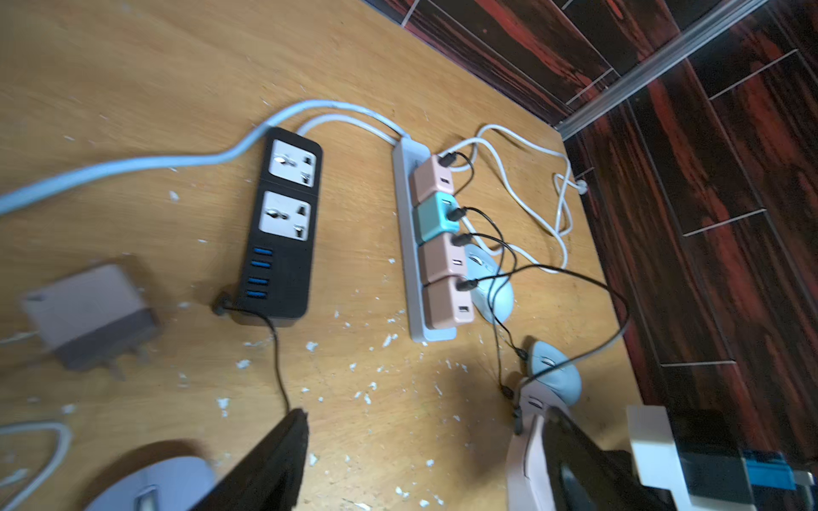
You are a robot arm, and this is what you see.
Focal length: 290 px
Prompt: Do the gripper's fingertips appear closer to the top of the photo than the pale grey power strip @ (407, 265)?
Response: no

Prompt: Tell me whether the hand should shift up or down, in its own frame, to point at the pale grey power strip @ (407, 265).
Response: down

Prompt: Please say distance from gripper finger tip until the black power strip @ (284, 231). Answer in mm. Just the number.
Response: 186

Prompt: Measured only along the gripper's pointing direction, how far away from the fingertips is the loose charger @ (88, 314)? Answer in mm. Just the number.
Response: 68

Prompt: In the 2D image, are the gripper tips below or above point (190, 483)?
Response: above

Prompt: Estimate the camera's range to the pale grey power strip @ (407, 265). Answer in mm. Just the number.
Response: 315

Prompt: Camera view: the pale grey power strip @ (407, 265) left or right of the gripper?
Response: left

